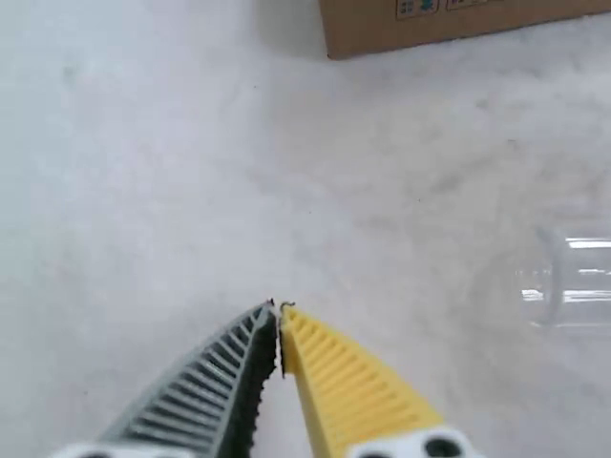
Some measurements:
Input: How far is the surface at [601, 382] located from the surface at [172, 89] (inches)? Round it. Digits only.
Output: 9
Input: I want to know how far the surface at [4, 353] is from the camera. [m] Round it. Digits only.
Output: 0.19
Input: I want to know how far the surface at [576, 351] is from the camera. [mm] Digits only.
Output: 156
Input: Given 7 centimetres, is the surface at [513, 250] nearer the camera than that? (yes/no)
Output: no
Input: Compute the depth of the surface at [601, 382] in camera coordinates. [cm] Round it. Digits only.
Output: 15
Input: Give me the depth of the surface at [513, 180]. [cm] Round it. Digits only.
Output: 19
